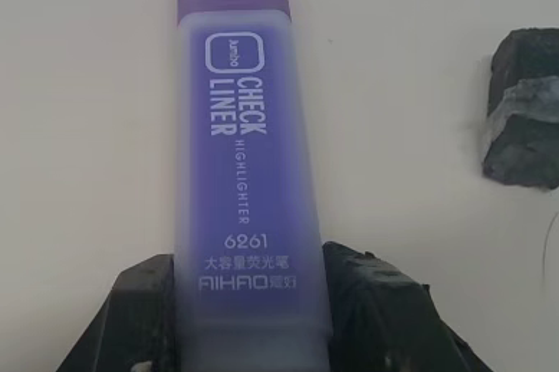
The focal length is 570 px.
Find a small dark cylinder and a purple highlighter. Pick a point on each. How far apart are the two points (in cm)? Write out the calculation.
Small dark cylinder: at (535, 125), depth: about 10.9 cm
Purple highlighter: at (243, 178), depth: about 10.1 cm
Difference across the image: about 5.8 cm
Depth difference = 10.9 - 10.1 = 0.8 cm
Total distance = sqrt(difference across the image^2 + depth difference^2) = sqrt(5.8^2 + 0.8^2) = 5.9 cm
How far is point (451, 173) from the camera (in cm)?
12.0
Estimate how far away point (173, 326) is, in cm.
8.8
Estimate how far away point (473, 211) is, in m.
0.117
